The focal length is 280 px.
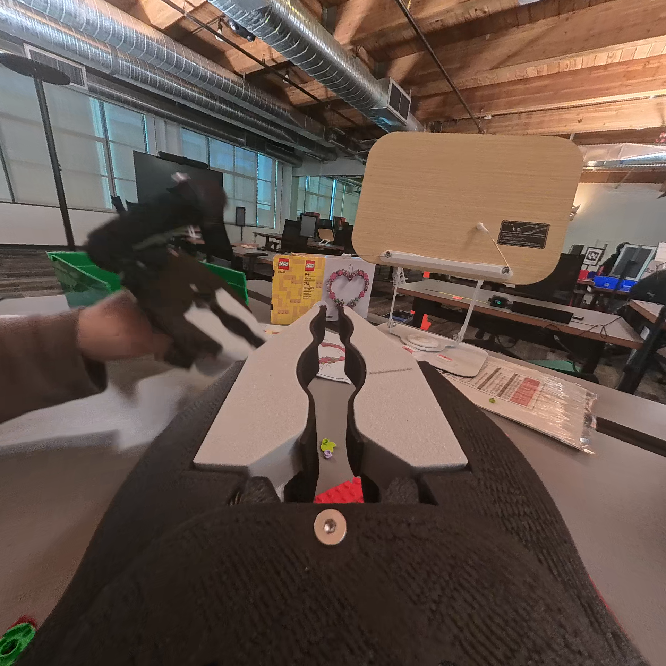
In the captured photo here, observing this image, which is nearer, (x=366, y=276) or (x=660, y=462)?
(x=660, y=462)

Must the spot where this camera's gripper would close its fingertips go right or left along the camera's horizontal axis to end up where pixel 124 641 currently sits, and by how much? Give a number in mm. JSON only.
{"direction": "left", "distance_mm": 28}

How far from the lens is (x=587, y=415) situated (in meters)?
0.38

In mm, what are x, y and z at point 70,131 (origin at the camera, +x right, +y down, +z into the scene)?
(-4581, -3526, 4884)

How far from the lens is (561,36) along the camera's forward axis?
10.068 ft

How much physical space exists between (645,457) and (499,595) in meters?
0.43

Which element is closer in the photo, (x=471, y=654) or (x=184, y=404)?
(x=471, y=654)

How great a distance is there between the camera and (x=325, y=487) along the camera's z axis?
0.754 feet

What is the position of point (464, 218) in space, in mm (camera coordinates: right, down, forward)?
(225, -197, 479)

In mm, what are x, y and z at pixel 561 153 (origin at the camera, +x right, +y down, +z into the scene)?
(360, -284, 441)

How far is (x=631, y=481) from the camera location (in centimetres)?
27.5

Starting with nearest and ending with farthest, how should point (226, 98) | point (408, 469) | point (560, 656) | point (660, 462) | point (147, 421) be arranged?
point (560, 656)
point (408, 469)
point (147, 421)
point (660, 462)
point (226, 98)

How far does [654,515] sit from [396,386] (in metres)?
0.33

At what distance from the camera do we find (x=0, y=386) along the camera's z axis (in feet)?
0.70

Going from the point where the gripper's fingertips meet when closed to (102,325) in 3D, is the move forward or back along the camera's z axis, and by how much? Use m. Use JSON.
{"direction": "forward", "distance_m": 0.084}

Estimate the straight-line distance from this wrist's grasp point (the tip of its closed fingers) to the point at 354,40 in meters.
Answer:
4.62

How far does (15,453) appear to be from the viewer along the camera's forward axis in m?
0.23

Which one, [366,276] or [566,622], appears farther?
[366,276]

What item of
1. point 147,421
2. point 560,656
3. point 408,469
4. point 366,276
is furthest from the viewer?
point 366,276

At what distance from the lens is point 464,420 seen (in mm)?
75

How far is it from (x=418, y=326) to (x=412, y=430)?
220.5cm

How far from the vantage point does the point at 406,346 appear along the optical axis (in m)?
0.53

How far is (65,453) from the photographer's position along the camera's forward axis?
0.759 feet

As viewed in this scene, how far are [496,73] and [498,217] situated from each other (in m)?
4.68

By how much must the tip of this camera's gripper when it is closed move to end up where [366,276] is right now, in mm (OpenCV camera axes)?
(77, -117, 493)

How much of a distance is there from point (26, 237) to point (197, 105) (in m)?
3.76

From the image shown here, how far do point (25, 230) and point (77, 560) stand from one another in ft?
23.78
